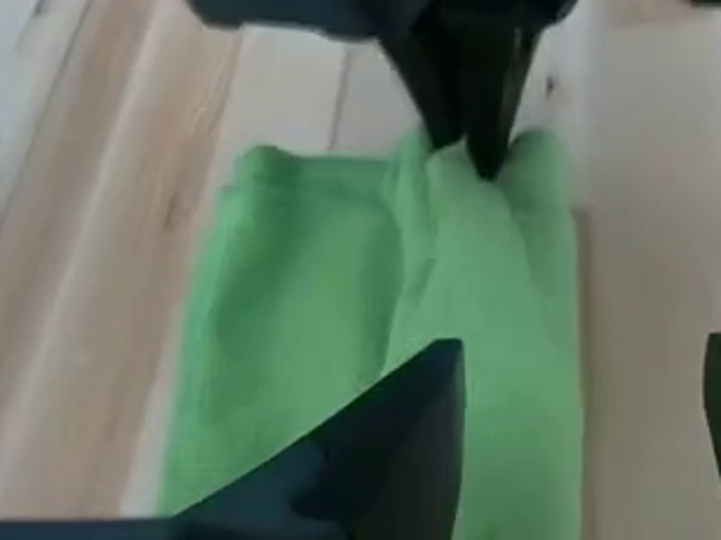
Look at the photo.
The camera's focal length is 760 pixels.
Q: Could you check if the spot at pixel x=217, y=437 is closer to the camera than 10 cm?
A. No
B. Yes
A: A.
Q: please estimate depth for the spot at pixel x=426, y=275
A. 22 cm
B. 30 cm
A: A.
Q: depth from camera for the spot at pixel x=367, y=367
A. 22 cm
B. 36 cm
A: A.
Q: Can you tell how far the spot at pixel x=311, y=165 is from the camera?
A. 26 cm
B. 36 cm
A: A.
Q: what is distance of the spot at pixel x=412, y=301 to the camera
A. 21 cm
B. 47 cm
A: A.
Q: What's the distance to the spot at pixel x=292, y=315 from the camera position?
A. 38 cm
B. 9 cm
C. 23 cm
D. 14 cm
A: C.
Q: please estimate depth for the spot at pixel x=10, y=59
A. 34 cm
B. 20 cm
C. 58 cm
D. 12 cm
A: A.
